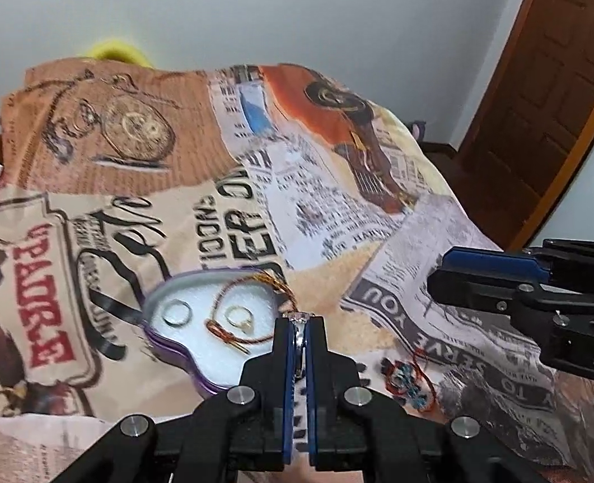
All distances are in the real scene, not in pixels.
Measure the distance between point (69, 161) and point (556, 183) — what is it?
1425mm

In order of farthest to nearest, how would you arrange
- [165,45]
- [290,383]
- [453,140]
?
1. [453,140]
2. [165,45]
3. [290,383]

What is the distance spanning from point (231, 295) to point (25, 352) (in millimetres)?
169

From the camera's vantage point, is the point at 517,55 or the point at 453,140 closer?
the point at 517,55

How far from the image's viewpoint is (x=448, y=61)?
1678 millimetres

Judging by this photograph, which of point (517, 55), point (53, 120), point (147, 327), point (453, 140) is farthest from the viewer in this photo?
point (453, 140)

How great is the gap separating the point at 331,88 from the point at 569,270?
0.688 m

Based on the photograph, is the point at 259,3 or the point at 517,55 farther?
the point at 517,55

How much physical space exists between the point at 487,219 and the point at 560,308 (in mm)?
1898

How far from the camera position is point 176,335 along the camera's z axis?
0.731ft

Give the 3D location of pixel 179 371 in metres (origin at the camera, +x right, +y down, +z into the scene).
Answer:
(-0.084, 0.093, 0.224)

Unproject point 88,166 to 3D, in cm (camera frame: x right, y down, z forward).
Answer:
(-28.8, -10.3, 40.3)

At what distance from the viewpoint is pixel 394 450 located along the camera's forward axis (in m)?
0.060

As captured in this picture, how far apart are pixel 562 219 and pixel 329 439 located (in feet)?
4.515

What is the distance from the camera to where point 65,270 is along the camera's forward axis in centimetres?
23.5

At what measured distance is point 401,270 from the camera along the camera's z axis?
297 mm

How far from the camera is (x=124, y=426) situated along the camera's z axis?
0.064m

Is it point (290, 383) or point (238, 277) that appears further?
point (238, 277)

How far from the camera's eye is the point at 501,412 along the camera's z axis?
195mm

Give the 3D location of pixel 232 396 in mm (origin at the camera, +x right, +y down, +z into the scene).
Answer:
(-17, 39, 80)

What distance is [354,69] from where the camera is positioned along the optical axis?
1526mm

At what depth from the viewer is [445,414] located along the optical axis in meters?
0.195

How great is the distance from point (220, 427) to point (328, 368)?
0.116 ft
